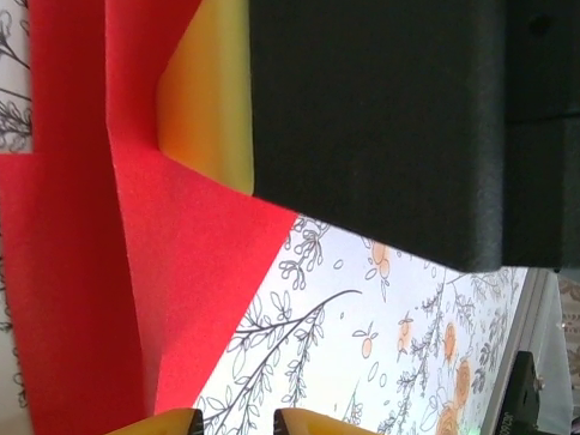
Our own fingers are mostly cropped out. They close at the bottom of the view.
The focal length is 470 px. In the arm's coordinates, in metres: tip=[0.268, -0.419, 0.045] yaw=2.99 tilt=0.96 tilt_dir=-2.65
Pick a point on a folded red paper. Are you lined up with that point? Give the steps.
Folded red paper: pixel (143, 281)
Spot straight below the gripper: (157, 407)
Gap right in the image ≈ -0.006 m
Gap up in the image ≈ 0.030 m
Image right, in the arm's axes = (cos(yaw), sin(yaw)) = (cos(2.99), sin(2.99)) = (-0.989, 0.151)
Image up, in the arm's axes = (-sin(yaw), cos(yaw)) = (-0.151, -0.989)
Move = gap right × image right + gap up × image up = -0.006 × (-0.989, 0.151) + 0.030 × (-0.151, -0.989) = (0.001, -0.031) m
Target = tip + move = (0.268, -0.419) + (0.001, -0.031) = (0.269, -0.450) m
Length of the move = √(0.001² + (-0.031)²) = 0.031 m
Lined up (within 0.02 m)? 0.031 ≥ 0.02, so no
